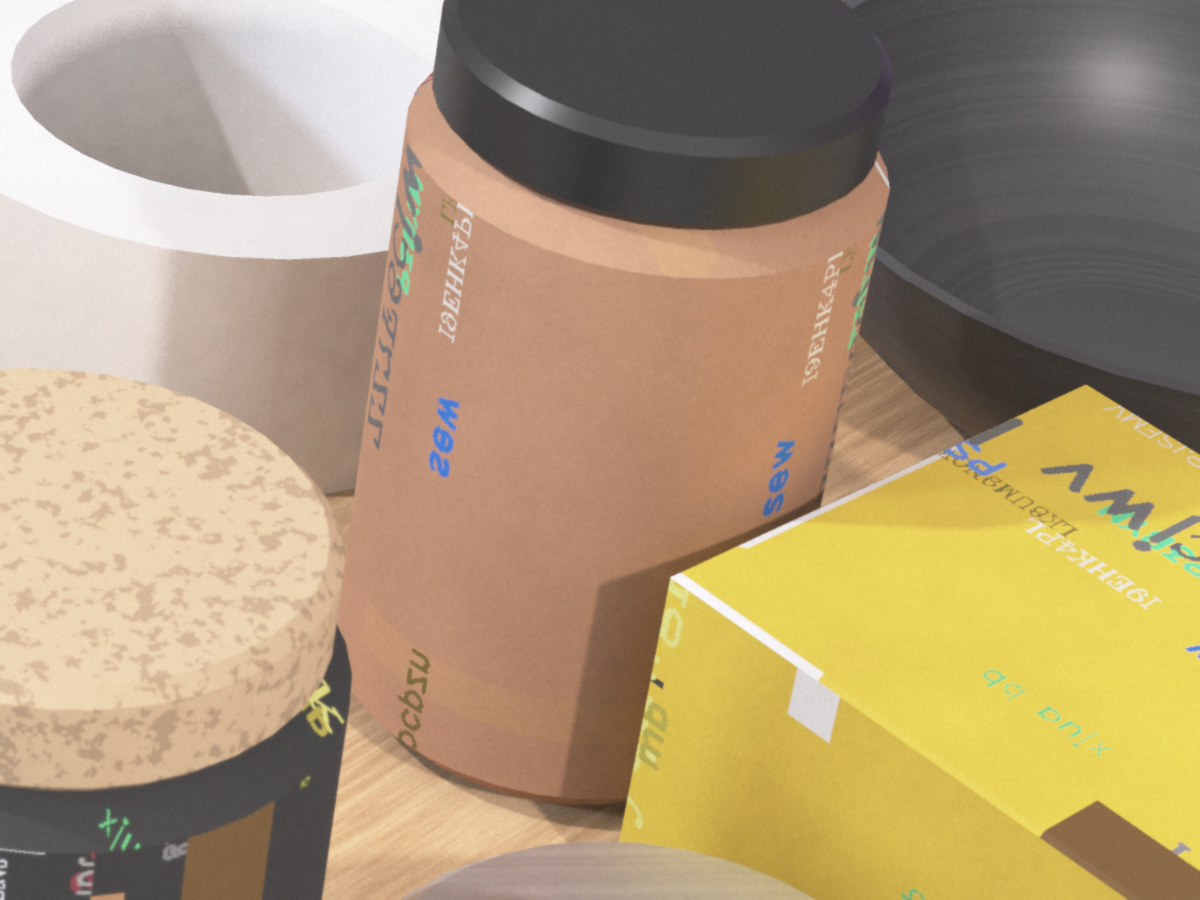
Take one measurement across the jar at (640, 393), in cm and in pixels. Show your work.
True size ≈ 7.0 cm
Edges: (374, 356), (838, 421)
Apparent size = √((838 - 374)² + (421 - 356)²) = 469 px
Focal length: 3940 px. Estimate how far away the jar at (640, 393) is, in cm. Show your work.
Distance from the camera = focal length · true size / apparent size = 3940 · 7.0 / 469 = 58.8 cm
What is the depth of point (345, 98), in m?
0.727
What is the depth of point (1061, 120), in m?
0.778
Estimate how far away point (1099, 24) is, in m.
0.779
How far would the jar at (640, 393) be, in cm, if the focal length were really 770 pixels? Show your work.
Distance from the camera = focal length · true size / apparent size = 770 · 7.0 / 469 = 11.5 cm
